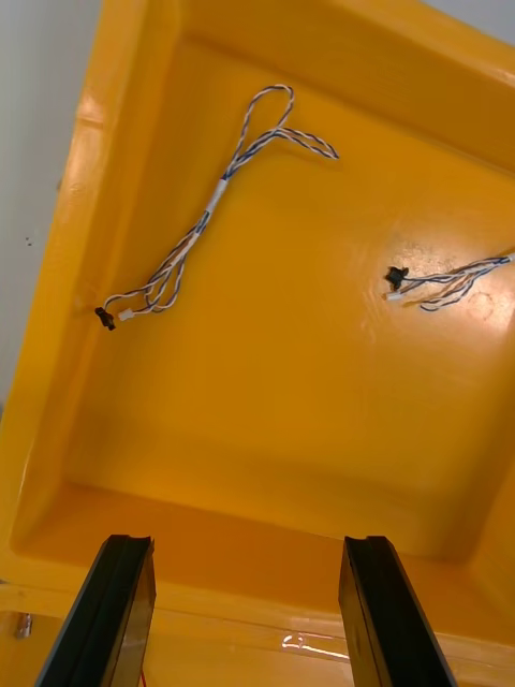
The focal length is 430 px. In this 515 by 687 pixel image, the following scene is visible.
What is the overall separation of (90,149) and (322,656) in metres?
0.28

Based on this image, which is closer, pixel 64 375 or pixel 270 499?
pixel 64 375

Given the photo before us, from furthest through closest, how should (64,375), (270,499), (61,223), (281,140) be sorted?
1. (270,499)
2. (281,140)
3. (64,375)
4. (61,223)

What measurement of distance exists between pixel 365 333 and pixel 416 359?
0.04m

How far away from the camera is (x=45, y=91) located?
0.22 m

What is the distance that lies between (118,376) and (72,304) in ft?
0.26

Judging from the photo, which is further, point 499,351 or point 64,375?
point 499,351

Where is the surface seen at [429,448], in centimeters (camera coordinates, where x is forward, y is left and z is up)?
(29.5, -12.7, -7.3)

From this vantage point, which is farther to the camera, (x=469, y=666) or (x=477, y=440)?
(x=477, y=440)

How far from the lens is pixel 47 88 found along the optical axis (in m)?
0.22

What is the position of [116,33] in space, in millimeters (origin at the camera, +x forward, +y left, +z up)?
(163, 51, 120)

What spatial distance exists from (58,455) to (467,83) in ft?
0.96

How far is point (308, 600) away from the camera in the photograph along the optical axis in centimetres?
23.6

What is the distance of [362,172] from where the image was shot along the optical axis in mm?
251

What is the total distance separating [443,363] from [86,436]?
0.773ft

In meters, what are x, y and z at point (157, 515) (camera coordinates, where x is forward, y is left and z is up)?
(0.263, 0.057, -0.108)

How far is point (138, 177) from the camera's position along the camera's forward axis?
23.4 cm

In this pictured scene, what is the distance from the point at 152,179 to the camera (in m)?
0.24

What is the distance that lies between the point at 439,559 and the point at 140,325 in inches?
10.92

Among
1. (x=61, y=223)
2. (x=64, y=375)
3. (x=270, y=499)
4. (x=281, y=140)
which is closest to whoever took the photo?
(x=61, y=223)

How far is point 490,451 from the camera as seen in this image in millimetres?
303

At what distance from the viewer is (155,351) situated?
0.26 metres

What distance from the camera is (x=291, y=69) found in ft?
0.75
